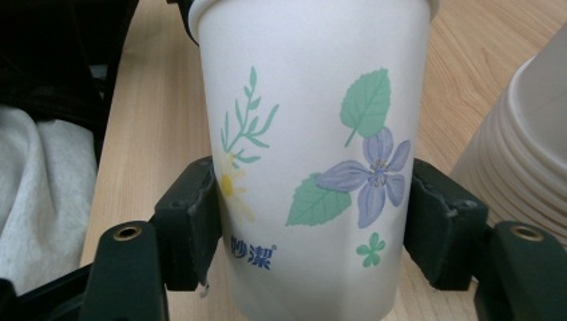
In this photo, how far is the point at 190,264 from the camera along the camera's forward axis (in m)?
0.07

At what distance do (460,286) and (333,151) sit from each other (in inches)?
1.86

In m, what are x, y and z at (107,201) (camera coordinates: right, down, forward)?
(-0.136, 0.032, 0.224)

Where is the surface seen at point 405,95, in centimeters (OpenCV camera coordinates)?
(2.8, -1.5, 6.6)

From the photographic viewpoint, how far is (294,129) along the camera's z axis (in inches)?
2.48

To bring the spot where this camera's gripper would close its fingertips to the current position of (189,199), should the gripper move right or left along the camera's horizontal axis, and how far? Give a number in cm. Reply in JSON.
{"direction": "left", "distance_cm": 3.1}

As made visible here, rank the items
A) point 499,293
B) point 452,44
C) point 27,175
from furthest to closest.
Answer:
point 452,44, point 27,175, point 499,293

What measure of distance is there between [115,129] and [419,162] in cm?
26.8

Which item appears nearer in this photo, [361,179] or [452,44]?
[361,179]

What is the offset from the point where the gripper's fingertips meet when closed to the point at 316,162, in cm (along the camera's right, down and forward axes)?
(-0.1, -0.6, -4.8)

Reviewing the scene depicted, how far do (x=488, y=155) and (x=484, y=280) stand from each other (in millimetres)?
67

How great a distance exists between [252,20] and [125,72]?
0.31 m

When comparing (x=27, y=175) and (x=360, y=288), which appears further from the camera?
(x=27, y=175)

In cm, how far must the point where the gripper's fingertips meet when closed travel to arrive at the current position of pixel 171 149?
16.7

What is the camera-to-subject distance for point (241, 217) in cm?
7.5

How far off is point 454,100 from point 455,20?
0.369ft

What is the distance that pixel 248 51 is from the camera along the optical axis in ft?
0.20

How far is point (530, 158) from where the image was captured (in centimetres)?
9.2

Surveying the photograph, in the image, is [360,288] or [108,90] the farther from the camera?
[108,90]

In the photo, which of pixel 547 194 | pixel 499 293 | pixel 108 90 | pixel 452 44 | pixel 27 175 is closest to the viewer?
pixel 499 293

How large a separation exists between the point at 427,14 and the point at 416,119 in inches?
0.95

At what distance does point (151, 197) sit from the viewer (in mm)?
220

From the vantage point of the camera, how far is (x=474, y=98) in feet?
0.75

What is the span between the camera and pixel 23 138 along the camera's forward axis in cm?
25.4

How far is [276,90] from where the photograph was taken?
0.06 meters

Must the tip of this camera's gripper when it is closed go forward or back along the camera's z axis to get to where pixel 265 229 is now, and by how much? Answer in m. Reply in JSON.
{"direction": "back", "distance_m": 0.040}

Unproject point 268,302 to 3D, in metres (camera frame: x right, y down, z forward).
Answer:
(-0.004, 0.039, 0.079)
